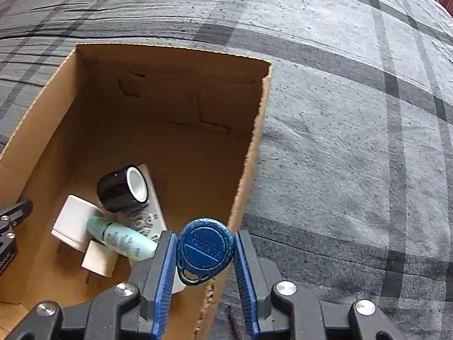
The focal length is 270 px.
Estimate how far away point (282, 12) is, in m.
0.432
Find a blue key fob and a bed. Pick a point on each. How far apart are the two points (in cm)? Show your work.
Blue key fob: pixel (205, 249), depth ≈ 11.7 cm
Bed: pixel (361, 77), depth ≈ 35.6 cm
Offset across the image ≈ 31.0 cm
Depth offset = 35.6 - 11.7 = 23.9 cm
Distance = sqrt(offset across the image^2 + depth offset^2) = sqrt(31.0^2 + 23.9^2) = 39.1 cm
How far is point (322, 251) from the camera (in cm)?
25.4
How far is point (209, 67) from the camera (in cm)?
23.8
